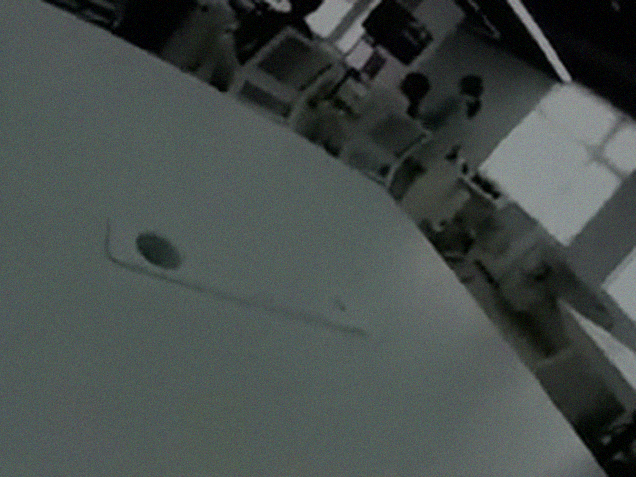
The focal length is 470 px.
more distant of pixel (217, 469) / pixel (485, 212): Pixel (485, 212)
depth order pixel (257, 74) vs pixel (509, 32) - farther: Pixel (509, 32)
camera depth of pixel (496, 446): 0.5 m
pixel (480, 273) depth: 4.8 m
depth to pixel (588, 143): 4.8 m
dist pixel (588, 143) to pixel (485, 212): 1.6 m
